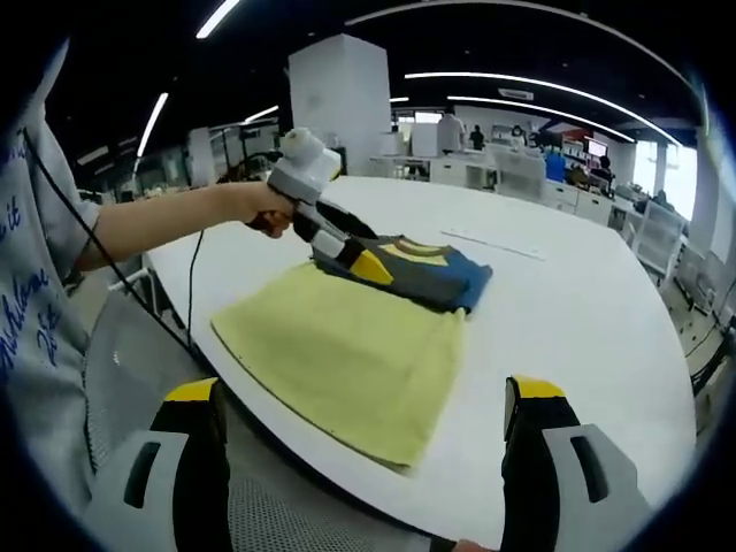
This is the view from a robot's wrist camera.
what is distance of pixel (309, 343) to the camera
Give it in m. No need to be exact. approximately 0.32 m
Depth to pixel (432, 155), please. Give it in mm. approximately 2294 mm
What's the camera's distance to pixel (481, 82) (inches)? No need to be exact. approximately 156 in
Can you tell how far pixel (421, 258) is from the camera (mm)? approximately 492 mm
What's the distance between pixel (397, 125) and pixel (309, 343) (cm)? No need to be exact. approximately 616 cm
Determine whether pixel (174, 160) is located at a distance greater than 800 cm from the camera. no
